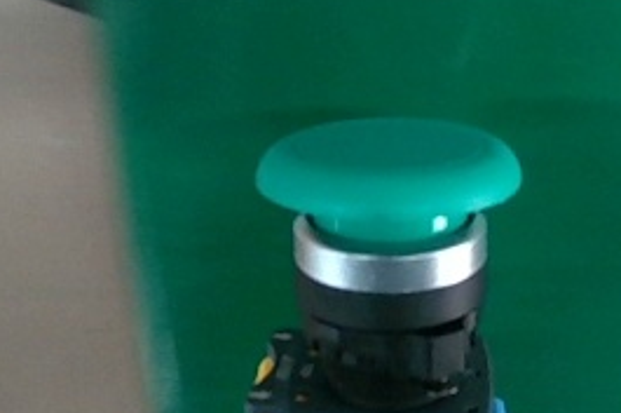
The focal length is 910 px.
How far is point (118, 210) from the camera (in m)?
0.265
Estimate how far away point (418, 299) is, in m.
0.128
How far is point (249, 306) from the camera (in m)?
0.200
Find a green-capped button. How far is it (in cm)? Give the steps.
Position in the image: (387, 174)
Edge pixels: (256, 180), (521, 180)
Size in pixels = 521 - 256 = 265 px
Actual size ~ 3.9 cm
Depth = focal length * actual size / size in pixels = 910 * 3.9 / 265 = 13.4 cm
